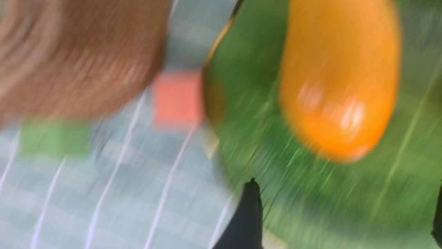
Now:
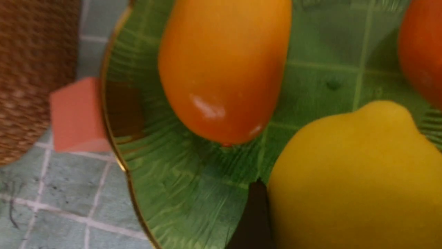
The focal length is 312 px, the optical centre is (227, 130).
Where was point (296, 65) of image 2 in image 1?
hidden
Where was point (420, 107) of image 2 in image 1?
out of view
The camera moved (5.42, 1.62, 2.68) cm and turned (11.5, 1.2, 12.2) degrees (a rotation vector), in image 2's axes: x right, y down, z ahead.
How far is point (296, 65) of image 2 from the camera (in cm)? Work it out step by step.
Match in image 1: hidden, so can't triangulate
Estimated depth ≈ 19.8 cm
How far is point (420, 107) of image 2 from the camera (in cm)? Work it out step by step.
Match in image 1: out of view, so can't triangulate
Estimated depth ≈ 18.0 cm
